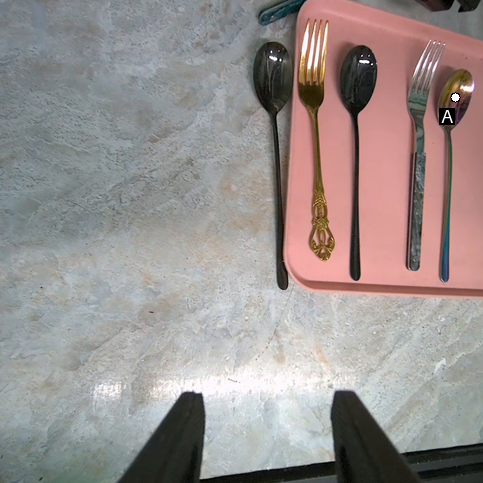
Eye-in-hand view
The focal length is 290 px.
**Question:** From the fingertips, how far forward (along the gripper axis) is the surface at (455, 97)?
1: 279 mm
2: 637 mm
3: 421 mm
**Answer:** 1

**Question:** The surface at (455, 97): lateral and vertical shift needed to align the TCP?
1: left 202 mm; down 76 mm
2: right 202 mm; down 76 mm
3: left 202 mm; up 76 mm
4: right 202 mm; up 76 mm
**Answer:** 4

